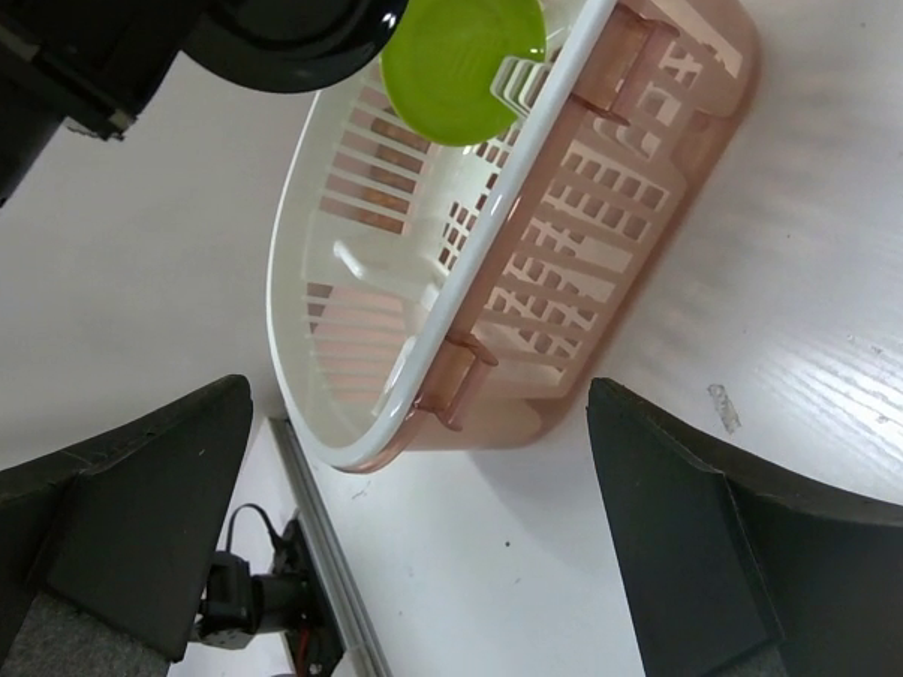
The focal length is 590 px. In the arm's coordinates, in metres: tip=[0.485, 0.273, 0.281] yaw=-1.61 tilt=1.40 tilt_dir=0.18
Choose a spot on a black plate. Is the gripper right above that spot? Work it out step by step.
Black plate: at (292, 24)
Where the gripper would land: (831, 482)
Offset right in the picture ≈ -0.122 m
Offset up in the picture ≈ 0.244 m
Picture right, in the arm's axes = (cos(yaw), sin(yaw)) = (cos(-1.61), sin(-1.61)) = (-0.039, -0.999)
Picture up, in the arm's axes = (-sin(yaw), cos(yaw)) = (0.999, -0.039)
Move = offset right × picture right + offset up × picture up = -0.122 × (-0.039, -0.999) + 0.244 × (0.999, -0.039) = (0.249, 0.112) m
New position = tip + move = (0.485, 0.273) + (0.249, 0.112) = (0.734, 0.385) m
Distance to move = √(0.249² + 0.112²) = 0.273 m
Lined up (within 0.02 m)? 0.273 ≥ 0.02, so no
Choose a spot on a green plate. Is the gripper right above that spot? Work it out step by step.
Green plate: at (475, 14)
Where the gripper would land: (831, 482)
Offset right in the picture ≈ -0.129 m
Offset up in the picture ≈ 0.375 m
Picture right, in the arm's axes = (cos(yaw), sin(yaw)) = (cos(-1.61), sin(-1.61)) = (-0.039, -0.999)
Picture up, in the arm's axes = (-sin(yaw), cos(yaw)) = (0.999, -0.039)
Move = offset right × picture right + offset up × picture up = -0.129 × (-0.039, -0.999) + 0.375 × (0.999, -0.039) = (0.380, 0.114) m
New position = tip + move = (0.485, 0.273) + (0.380, 0.114) = (0.865, 0.387) m
Distance to move = √(0.380² + 0.114²) = 0.397 m
Lined up (within 0.02 m)? 0.397 ≥ 0.02, so no
